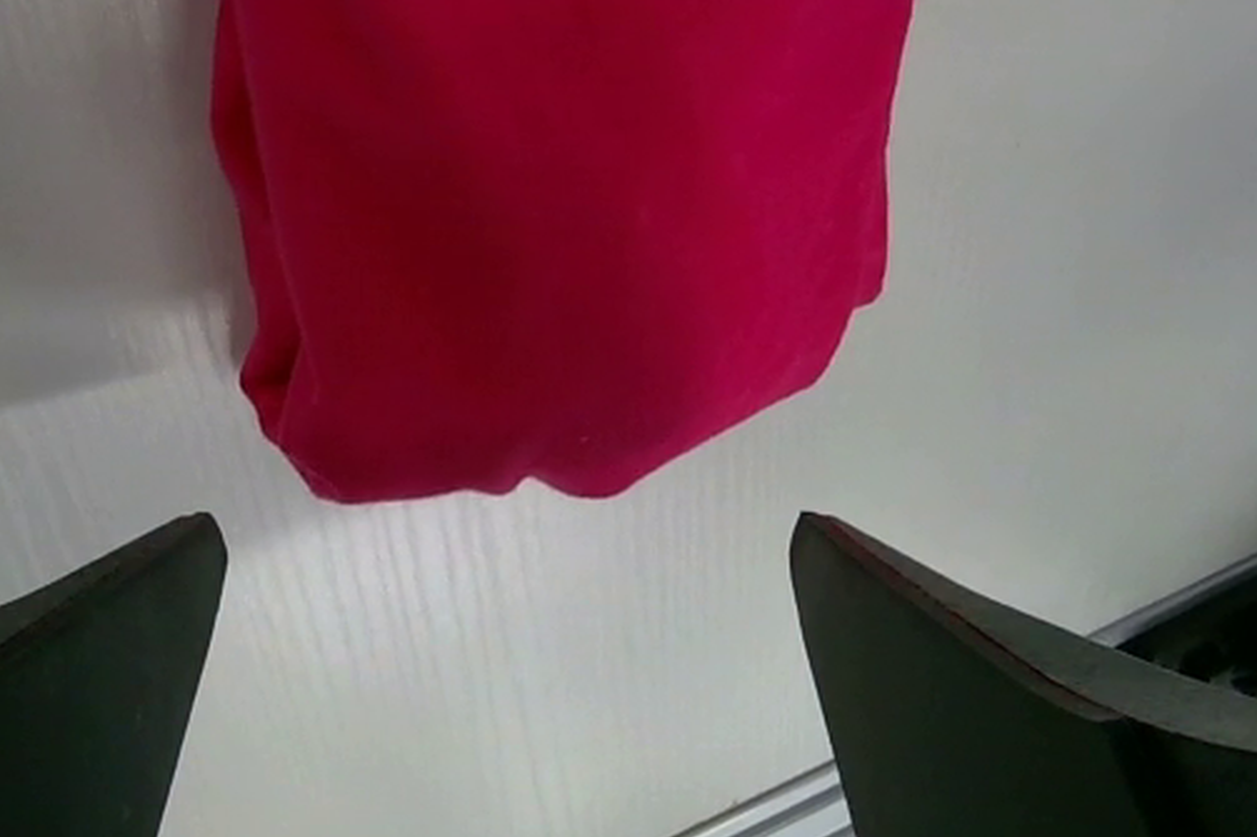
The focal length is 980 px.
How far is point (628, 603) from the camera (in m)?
0.256
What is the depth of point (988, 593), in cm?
32.8
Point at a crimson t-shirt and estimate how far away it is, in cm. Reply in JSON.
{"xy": [561, 133], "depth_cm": 13.0}
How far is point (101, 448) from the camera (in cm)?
17.7
